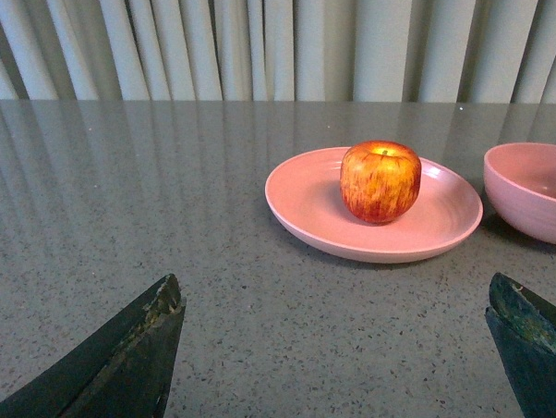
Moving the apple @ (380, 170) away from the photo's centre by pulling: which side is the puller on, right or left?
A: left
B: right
B
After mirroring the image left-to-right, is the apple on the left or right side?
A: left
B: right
A
